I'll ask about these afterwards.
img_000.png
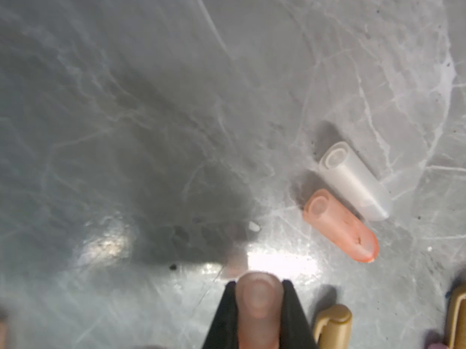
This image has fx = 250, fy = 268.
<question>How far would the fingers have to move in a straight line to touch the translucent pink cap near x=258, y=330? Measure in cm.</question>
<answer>1.8 cm</answer>
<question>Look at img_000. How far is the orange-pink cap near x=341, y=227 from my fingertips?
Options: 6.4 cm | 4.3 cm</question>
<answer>4.3 cm</answer>
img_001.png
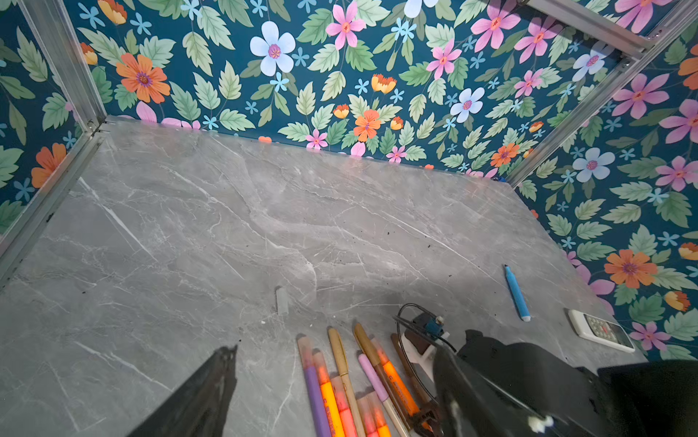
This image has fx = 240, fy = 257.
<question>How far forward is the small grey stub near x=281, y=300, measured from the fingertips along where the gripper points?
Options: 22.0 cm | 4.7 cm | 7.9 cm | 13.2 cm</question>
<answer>22.0 cm</answer>
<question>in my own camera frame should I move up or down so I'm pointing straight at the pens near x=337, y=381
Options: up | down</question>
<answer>down</answer>
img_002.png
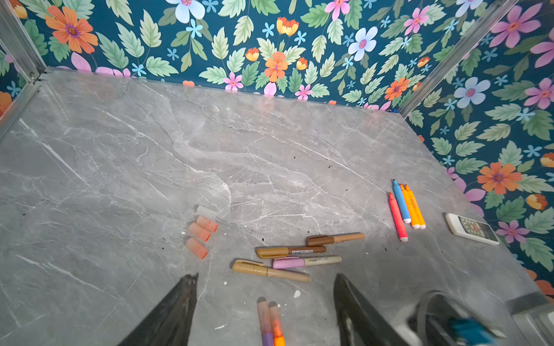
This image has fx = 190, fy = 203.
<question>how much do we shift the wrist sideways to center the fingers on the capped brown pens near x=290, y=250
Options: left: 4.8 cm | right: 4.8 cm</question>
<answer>right: 4.8 cm</answer>
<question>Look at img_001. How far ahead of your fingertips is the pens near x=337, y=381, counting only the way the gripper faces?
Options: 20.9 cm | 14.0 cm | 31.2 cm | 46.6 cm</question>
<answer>14.0 cm</answer>
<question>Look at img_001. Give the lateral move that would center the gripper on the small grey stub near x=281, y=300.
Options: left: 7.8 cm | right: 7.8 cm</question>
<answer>left: 7.8 cm</answer>
